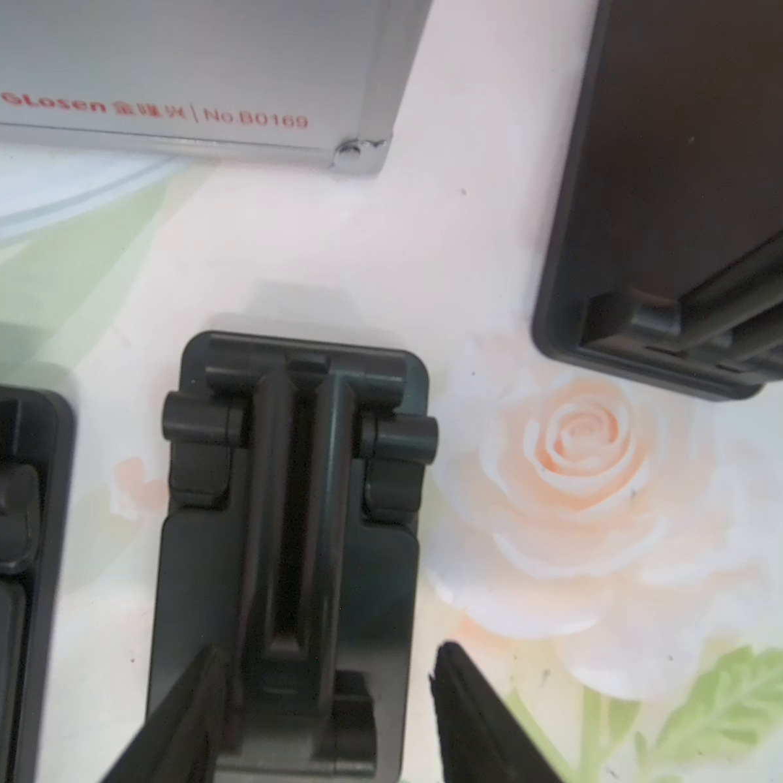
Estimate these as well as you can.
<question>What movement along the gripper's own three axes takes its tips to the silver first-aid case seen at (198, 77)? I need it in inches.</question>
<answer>Left: 1.1 inches, up: 4.1 inches, forward: 2.0 inches</answer>
